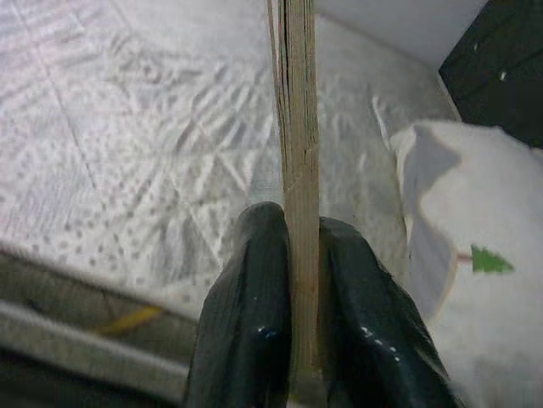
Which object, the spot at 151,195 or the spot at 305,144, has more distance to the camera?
The spot at 151,195.
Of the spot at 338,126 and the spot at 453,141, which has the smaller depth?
The spot at 453,141.
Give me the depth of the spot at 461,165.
55.4 cm.
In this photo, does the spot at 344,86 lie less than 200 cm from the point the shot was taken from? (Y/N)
Y.
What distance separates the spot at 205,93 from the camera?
66.4 cm.
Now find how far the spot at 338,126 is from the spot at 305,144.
73.7 cm.
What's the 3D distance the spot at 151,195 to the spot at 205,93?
29.2 cm.
